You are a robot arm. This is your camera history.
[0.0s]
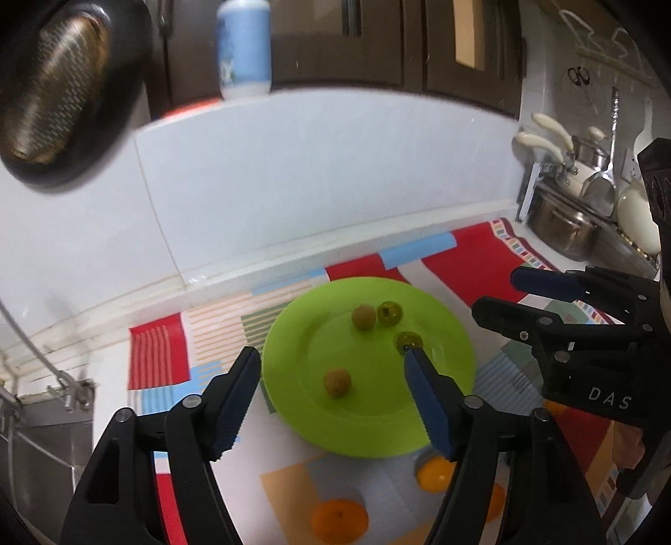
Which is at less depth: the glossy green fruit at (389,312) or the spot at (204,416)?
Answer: In the depth comparison of the glossy green fruit at (389,312) and the spot at (204,416), the closer one is the spot at (204,416).
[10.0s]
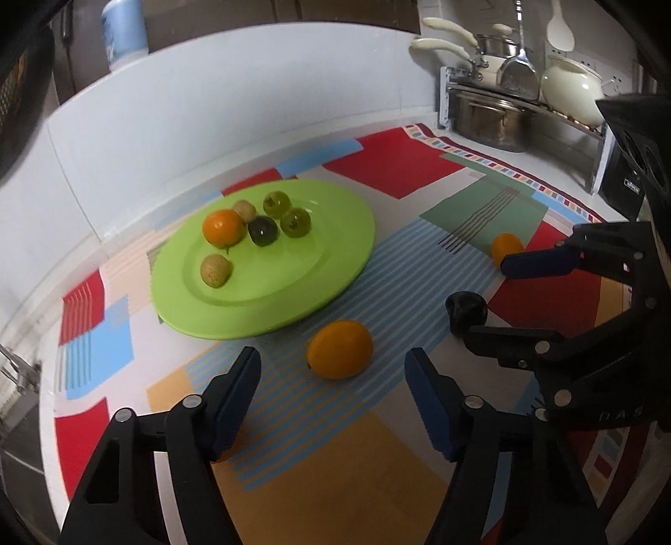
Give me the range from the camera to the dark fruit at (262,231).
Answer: From where the picture was taken, the dark fruit at (262,231) is about 22.2 cm away.
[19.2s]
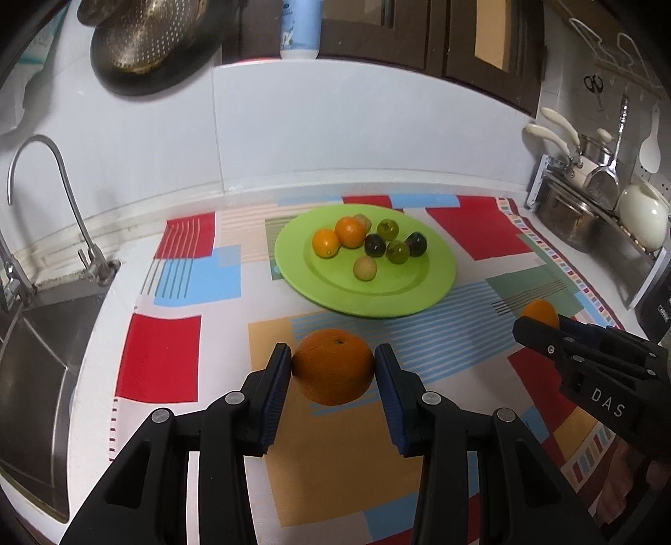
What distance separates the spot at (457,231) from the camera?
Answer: The camera depth at the spot at (457,231) is 38.6 cm.
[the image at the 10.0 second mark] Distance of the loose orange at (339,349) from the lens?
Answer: The loose orange at (339,349) appears at a camera distance of 13.2 cm.
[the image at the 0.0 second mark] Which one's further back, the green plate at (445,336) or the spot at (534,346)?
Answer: Between the green plate at (445,336) and the spot at (534,346), the object deeper in the scene is the green plate at (445,336).
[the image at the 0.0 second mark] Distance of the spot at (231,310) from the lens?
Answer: The spot at (231,310) is at a depth of 30.7 cm.
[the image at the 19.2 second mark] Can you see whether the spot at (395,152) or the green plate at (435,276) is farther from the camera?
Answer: Measured from the camera, the farther of the spot at (395,152) and the green plate at (435,276) is the spot at (395,152).
